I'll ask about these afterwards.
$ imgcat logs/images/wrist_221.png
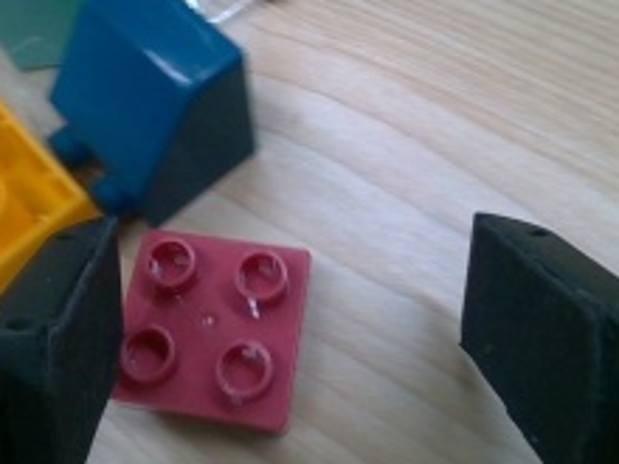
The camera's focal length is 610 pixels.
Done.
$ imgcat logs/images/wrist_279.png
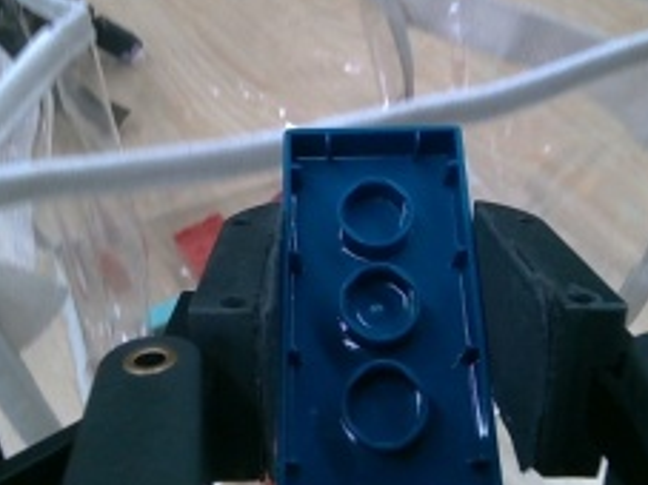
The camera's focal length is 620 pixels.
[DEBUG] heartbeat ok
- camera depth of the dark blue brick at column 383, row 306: 0.094 m
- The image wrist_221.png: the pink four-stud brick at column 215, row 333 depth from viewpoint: 0.103 m
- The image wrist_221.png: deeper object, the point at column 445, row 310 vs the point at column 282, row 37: The point at column 282, row 37
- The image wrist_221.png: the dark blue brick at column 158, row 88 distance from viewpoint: 0.101 m
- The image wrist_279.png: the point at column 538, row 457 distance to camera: 0.079 m
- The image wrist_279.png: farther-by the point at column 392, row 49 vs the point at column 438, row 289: 0.226 m
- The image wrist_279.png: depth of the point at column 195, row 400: 0.063 m
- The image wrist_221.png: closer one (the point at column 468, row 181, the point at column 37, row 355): The point at column 37, row 355
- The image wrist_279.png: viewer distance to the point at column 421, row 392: 0.087 m
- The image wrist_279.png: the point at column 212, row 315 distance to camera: 0.072 m
